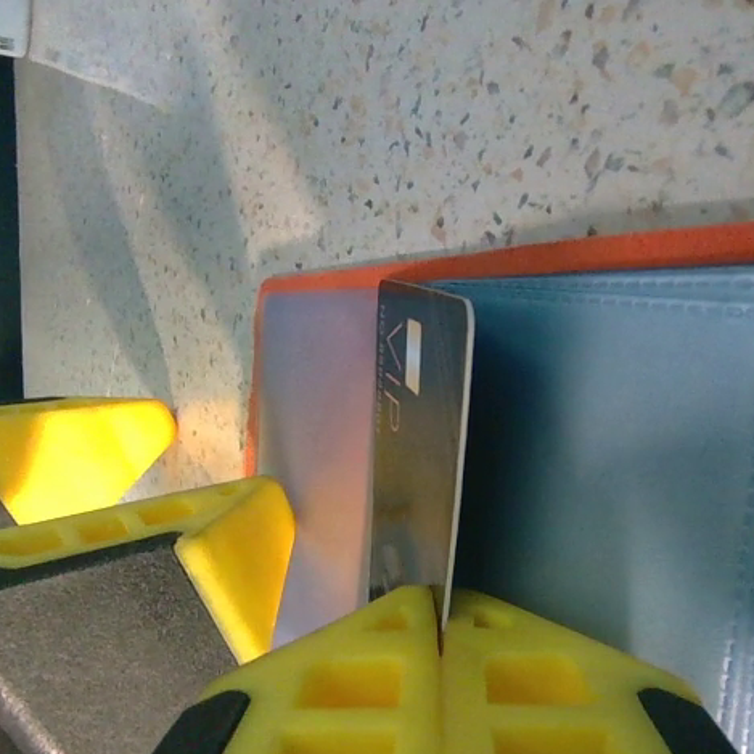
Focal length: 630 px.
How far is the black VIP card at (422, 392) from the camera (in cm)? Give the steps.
True size ≈ 4.3 cm
Edge pixels: (416, 585), (426, 287)
Size in pixels = √((426 − 416)² + (585 − 287)²) = 298 px
Depth = focal length × true size / size in pixels = 630 × 4.3 / 298 = 9.1 cm
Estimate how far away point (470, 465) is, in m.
0.102
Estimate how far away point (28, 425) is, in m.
0.195
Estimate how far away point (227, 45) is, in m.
0.178
